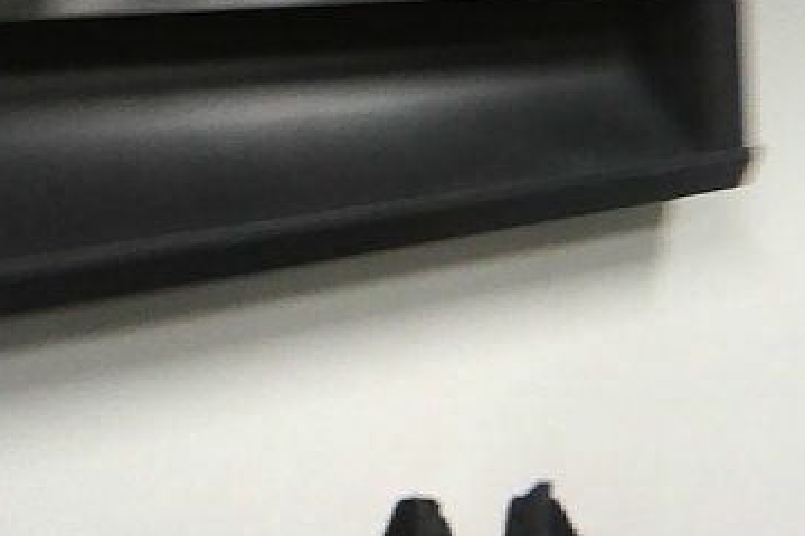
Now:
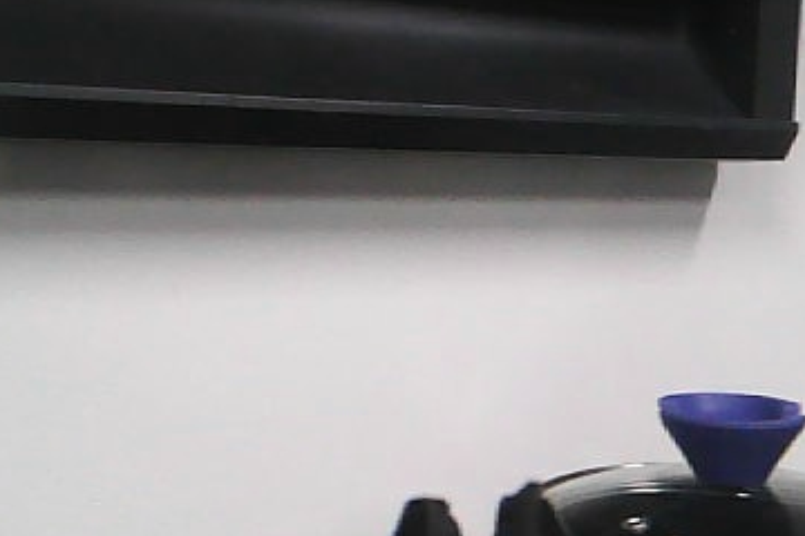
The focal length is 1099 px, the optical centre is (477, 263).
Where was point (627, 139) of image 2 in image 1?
[575, 198]
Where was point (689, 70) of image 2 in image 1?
[634, 99]
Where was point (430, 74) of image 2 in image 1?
[349, 162]
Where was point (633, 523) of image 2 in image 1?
out of view
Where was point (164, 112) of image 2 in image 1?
[43, 277]
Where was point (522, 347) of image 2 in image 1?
[483, 422]
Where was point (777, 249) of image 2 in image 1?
[741, 262]
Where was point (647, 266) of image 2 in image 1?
[607, 309]
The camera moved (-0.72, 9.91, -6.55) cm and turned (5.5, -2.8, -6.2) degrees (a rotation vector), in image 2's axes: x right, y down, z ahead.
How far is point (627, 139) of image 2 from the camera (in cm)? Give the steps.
Match in image 1: (575, 198)
Lens distortion: small
Corrected for the turn = (575, 198) rotated by (-5.5, 2.8, 6.2) degrees = (630, 317)
Disparity in y = 317 - 139 = 178 px
Pixels from centre = 317 - 263 = 54 px
Depth = (focal length * move down - pixels from centre * move ahead) / disparity = (1099 * 9.91 - 54 * (-6.55)) / 178 = (10891.09 - (-353.7)) / 178 = 11244.79 / 178 = 63.2 cm
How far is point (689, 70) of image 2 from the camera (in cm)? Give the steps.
Match in image 1: (634, 99)
Lens distortion: small
Corrected for the turn = (634, 99) rotated by (-5.5, 2.8, 6.2) degrees = (699, 225)
Disparity in y = 225 - 70 = 155 px
Pixels from centre = 225 - 263 = -38 px
Depth = (focal length * move down - pixels from centre * move ahead) / disparity = (1099 * 9.91 - (-38) * (-6.55)) / 155 = (10891.09 - 248.9) / 155 = 10642.19 / 155 = 68.7 cm
